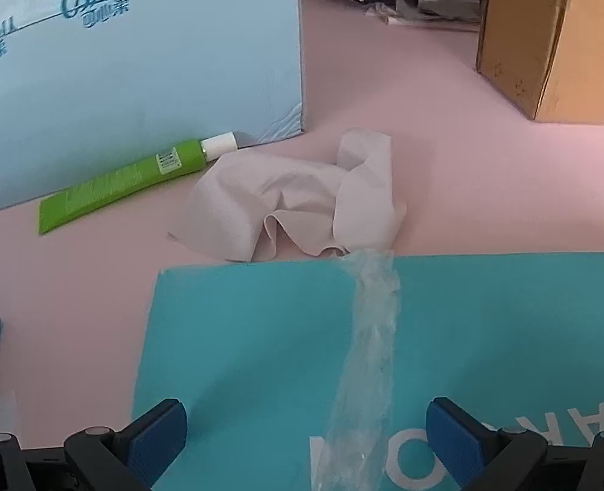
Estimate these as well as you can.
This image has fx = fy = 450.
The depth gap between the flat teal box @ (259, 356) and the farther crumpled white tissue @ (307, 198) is 9 centimeters.
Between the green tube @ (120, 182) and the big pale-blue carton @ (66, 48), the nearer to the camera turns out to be the big pale-blue carton.
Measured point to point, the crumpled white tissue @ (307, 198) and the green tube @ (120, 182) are 13 centimeters apart.
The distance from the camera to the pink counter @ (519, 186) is 29 centimeters.
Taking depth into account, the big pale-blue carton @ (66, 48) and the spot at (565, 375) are 32 centimeters apart.
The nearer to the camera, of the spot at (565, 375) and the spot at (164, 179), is the spot at (565, 375).
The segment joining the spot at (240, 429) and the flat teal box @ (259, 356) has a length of 3 centimeters.
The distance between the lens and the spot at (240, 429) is 15 centimeters.
